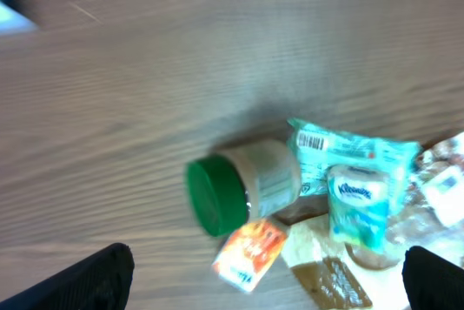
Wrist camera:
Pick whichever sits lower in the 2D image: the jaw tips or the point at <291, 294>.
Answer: The point at <291, 294> is lower in the 2D image.
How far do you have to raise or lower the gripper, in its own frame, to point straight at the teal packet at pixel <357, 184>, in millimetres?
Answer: Move 44 millimetres down.
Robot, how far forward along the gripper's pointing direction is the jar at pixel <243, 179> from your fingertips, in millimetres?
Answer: Something like 110 millimetres.
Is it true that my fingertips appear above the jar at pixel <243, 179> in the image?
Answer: No.
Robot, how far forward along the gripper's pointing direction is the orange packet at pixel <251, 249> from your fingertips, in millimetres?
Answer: Something like 144 millimetres.
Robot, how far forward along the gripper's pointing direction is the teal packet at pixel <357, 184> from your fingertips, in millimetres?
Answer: Something like 126 millimetres.
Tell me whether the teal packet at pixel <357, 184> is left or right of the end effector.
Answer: Right for the teal packet at pixel <357, 184>.
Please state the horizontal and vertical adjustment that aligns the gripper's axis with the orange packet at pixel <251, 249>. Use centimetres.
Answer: Move 1.9 centimetres left and 13.0 centimetres down.
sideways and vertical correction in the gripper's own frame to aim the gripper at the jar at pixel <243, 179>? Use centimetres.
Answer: Shift 2.0 centimetres left and 3.2 centimetres down.
